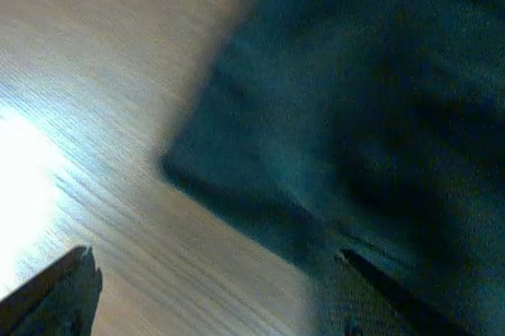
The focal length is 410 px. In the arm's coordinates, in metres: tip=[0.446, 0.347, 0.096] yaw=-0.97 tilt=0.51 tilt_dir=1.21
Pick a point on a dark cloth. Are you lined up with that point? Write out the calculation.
Dark cloth: pixel (398, 134)
Spot straight below the gripper: (278, 192)
Error right in the image ≈ 0.051 m
Error up in the image ≈ 0.028 m
Image right, in the arm's axes = (cos(yaw), sin(yaw)) = (cos(-0.97), sin(-0.97)) = (0.565, -0.825)
Image up, in the arm's axes = (-sin(yaw), cos(yaw)) = (0.825, 0.565)
Move = error right · image right + error up · image up = 0.051 · (0.565, -0.825) + 0.028 · (0.825, 0.565) = (0.052, -0.026) m
Target = tip + move = (0.446, 0.347) + (0.052, -0.026) = (0.498, 0.321) m
Length of the move = √(0.052² + (-0.026)²) = 0.058 m
Lined up (within 0.02 m)? 0.058 ≥ 0.02, so no
